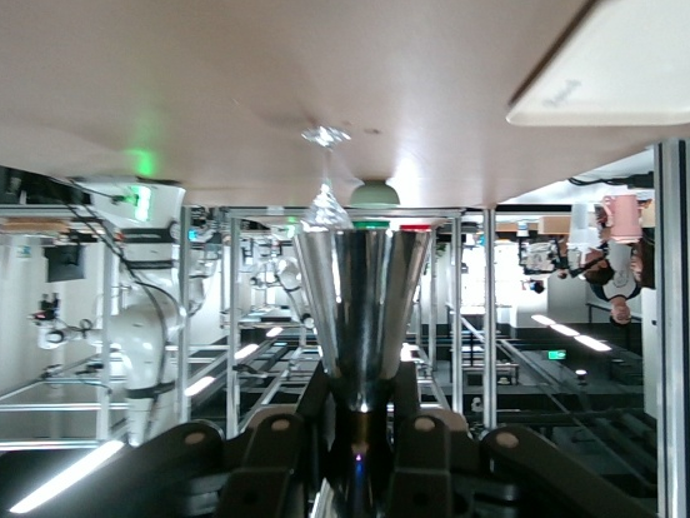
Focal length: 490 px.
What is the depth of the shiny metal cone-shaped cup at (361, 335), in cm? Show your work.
Real size ≈ 4.9 cm
Edges: (361, 230), (361, 411)
Size in the image = 411 − 230 = 181 px
Distance = focal length × real size ÷ size in the image = 490 × 4.9 ÷ 181 = 13.3 cm
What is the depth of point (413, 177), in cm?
110.2
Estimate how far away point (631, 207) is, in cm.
158.8
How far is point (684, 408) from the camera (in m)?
0.640
